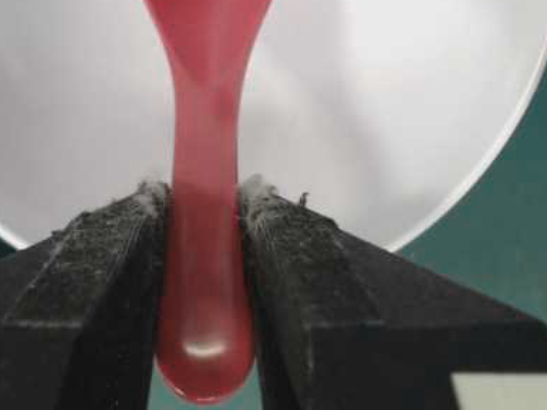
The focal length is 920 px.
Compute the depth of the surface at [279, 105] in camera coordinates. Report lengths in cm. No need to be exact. Roughly 25 cm.
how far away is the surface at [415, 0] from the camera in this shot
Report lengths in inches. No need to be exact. I'd say 9 in.
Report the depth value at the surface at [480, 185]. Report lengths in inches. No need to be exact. I'd say 11 in.
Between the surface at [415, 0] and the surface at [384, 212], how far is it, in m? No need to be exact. Best guess: 0.06 m.
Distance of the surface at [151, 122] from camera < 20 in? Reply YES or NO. YES
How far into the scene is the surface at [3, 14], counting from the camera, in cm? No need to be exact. The surface at [3, 14] sits about 23 cm away.
